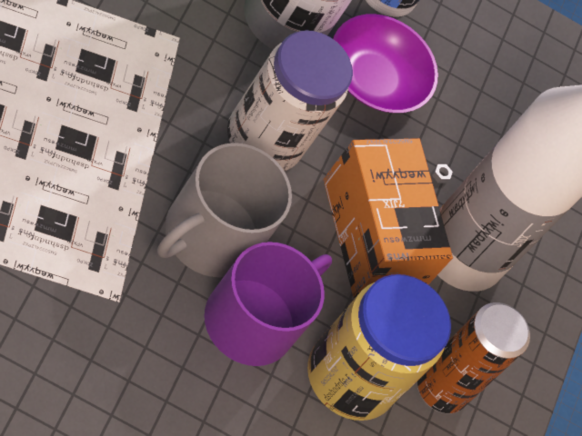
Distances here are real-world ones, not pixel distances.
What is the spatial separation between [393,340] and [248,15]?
1.384 feet

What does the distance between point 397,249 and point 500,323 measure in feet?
0.42

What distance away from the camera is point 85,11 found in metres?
1.98

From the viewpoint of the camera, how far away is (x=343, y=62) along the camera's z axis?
1.88m

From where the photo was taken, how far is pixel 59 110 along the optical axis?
191.7cm

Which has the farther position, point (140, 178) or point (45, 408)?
point (140, 178)

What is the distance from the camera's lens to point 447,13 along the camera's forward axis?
2139 mm

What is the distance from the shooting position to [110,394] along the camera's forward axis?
1800 mm

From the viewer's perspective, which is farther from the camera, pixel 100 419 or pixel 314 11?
pixel 314 11

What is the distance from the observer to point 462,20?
214.2 cm

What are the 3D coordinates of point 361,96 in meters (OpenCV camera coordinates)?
(0.069, -0.118, 2.041)

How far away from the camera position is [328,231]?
196.1 centimetres

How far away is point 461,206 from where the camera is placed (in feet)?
6.29

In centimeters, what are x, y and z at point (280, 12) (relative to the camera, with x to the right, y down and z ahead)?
(-1.0, -19.6, 199.3)

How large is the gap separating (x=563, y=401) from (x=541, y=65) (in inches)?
28.17

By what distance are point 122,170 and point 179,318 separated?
0.501ft
